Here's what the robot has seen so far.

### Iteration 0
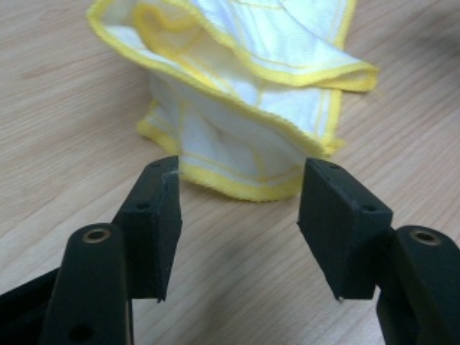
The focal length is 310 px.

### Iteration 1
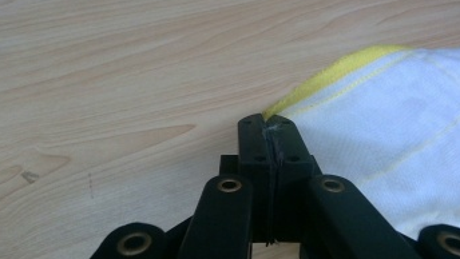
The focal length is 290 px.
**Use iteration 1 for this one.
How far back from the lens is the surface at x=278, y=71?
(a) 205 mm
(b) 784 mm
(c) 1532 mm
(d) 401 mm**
a

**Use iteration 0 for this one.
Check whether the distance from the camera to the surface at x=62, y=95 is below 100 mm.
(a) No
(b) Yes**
a

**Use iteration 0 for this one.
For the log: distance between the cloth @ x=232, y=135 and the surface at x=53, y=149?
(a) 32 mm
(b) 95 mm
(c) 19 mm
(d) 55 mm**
b

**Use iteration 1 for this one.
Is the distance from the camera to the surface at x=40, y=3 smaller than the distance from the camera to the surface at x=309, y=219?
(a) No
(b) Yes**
a

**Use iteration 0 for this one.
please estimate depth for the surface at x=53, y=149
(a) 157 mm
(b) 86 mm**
a

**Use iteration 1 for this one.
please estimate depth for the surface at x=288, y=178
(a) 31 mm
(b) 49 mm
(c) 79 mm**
c

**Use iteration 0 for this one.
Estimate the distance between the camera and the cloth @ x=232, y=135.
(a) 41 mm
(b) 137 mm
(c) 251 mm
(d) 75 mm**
b

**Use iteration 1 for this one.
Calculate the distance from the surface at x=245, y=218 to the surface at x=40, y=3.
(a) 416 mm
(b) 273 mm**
b

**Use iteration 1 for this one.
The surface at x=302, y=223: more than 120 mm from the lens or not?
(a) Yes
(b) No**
b

